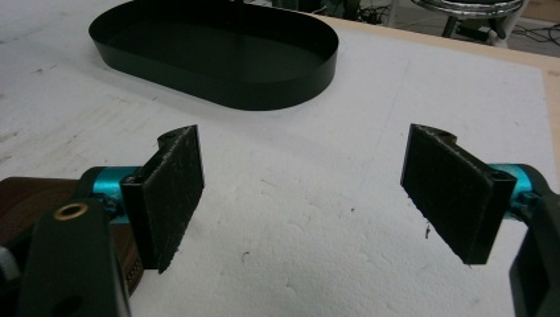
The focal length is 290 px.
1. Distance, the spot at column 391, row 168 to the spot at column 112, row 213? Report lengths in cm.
About 18.4 cm.
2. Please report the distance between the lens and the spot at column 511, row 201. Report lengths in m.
Roughly 0.079 m from the viewpoint.
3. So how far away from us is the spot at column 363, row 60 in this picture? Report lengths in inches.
About 12.5 in.
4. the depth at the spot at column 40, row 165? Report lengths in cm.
22.2 cm from the camera.
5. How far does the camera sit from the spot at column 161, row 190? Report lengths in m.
It's roughly 0.078 m from the lens.
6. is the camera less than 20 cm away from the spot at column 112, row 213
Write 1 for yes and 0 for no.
1
